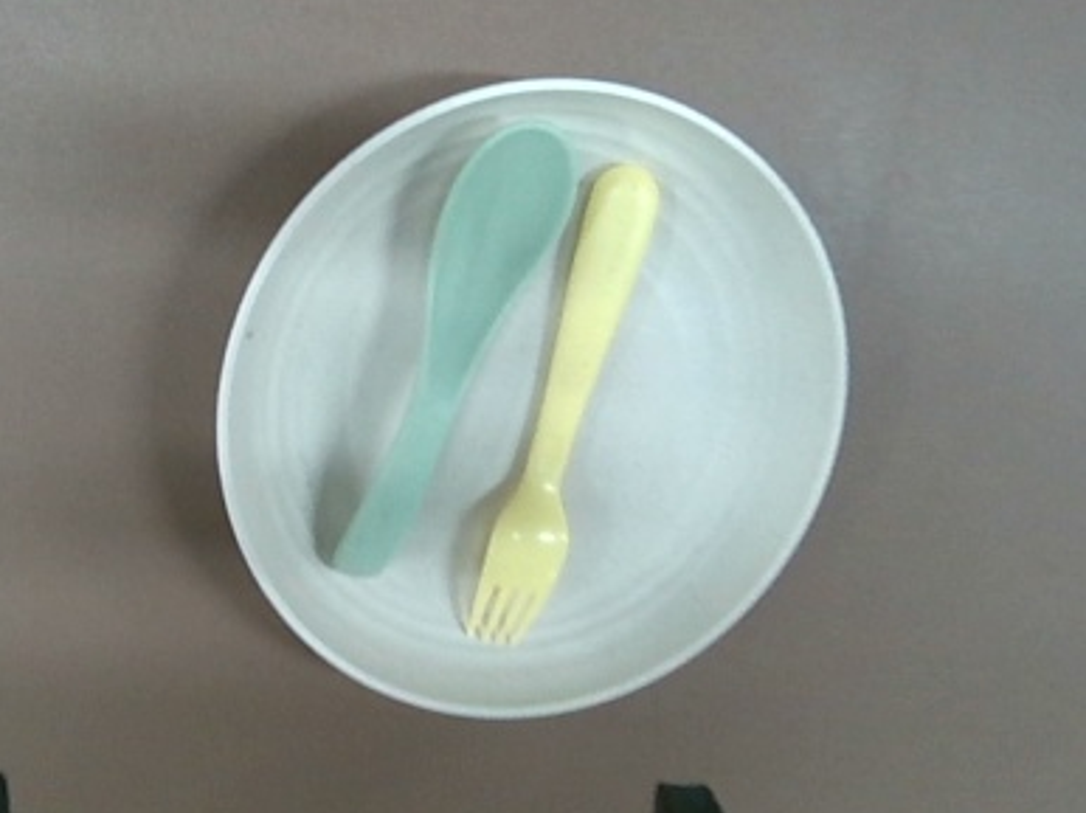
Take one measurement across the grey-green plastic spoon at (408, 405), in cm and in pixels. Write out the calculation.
Physical size ≈ 14.5 cm
Opposite edges: (332, 558), (546, 130)
Size in the image = √((546 - 332)² + (558 - 130)²) = 479 px
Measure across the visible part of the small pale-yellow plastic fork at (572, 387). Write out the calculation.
Physical size ≈ 16.0 cm
Opposite edges: (500, 643), (636, 167)
Size in the image = √((636 - 500)² + (643 - 167)²) = 495 px
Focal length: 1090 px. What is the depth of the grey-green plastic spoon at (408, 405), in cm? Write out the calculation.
Distance = focal length × physical size / size in the image = 1090 × 14.5 / 479 = 33.0 cm
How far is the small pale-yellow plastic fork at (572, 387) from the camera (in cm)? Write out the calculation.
Distance = focal length × physical size / size in the image = 1090 × 16.0 / 495 = 35.2 cm
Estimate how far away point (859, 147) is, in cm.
35.3
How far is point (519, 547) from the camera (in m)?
0.357
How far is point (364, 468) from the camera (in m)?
0.348
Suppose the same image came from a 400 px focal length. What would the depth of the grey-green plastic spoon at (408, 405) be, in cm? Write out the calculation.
Distance = focal length × physical size / size in the image = 400 × 14.5 / 479 = 12.1 cm
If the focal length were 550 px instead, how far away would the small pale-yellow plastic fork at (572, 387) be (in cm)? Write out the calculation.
Distance = focal length × physical size / size in the image = 550 × 16.0 / 495 = 17.8 cm
